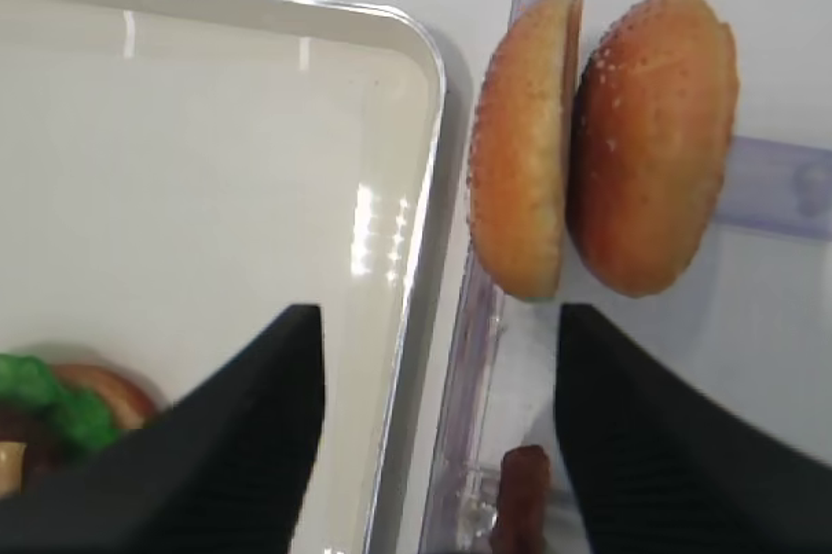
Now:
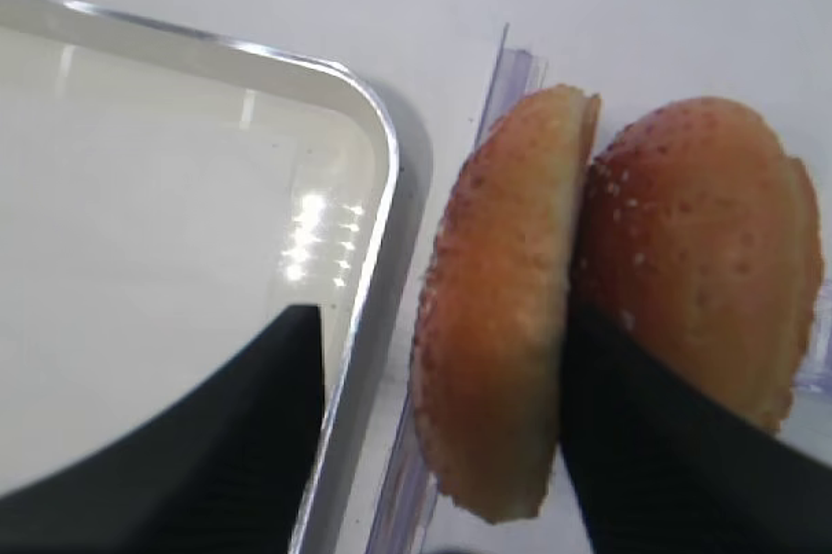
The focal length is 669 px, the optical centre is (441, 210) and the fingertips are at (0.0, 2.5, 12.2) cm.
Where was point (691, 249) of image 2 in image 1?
[648, 87]
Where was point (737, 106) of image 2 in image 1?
out of view
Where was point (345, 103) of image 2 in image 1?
[399, 42]
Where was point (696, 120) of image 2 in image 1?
[654, 4]
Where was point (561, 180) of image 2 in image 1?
[555, 43]
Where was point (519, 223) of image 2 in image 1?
[527, 75]
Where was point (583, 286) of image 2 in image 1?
[583, 134]
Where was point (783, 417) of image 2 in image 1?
[718, 191]
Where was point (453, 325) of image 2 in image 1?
[490, 150]
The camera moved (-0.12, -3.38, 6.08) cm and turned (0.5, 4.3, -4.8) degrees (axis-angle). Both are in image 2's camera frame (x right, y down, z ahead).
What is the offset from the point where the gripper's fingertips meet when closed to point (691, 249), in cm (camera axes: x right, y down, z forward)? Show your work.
Same point in image 1: (648, 87)
Lens distortion: small
Corrected for the turn = (648, 87) rotated by (-0.5, -4.3, 4.8) degrees = (603, 111)
Disparity in y = 111 - 249 = -138 px
Pixels from centre = 111 - 210 = -99 px
Depth = (focal length * move down - pixels from centre * move ahead) / disparity = (669 * (-3.38) - (-99) * 6.08) / (-138) = (-2261.22 - (-601.92)) / (-138) = -1659.3 / (-138) = 12.0 cm
Right of the camera = (x - centre x) * depth / focal length = (691 - 441) * 12.0 / 669 = 4.5 cm
Down from the camera = (y - centre y) * depth / focal length = (249 - 210) * 12.0 / 669 = 0.7 cm
Offset = (right, down, depth) - fingertips = (4.5, 0.7, 12.0) - (0.0, 2.5, 12.2) = (4.5, -1.8, -0.2) cm
Is that point where the fingertips would close? no
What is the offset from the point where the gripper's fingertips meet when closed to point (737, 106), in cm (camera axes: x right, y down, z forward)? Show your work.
Same point in image 1: out of view, so can't triangulate
Depth by eye ≈ 14.1 cm
Right of the camera = (x - centre x) * depth / focal length = (737 - 441) * 14.1 / 669 = 6.2 cm
Down from the camera = (y - centre y) * depth / focal length = (106 - 210) * 14.1 / 669 = -2.2 cm
Offset = (right, down, depth) - fingertips = (6.2, -2.2, 14.1) - (0.0, 2.5, 12.2) = (6.2, -4.7, 1.9) cm
Is that point where the fingertips would close? no
